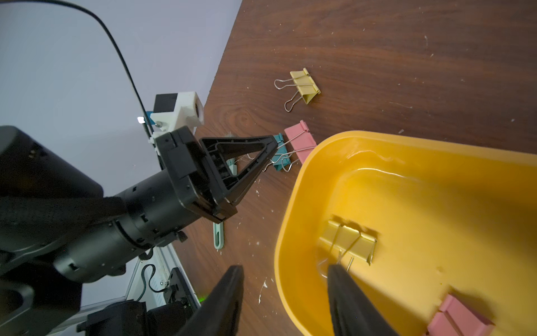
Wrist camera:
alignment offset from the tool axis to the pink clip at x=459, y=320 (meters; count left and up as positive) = -0.14, -0.07
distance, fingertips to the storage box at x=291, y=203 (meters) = 0.10
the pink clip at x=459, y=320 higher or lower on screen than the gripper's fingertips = lower
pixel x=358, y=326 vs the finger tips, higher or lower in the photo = lower
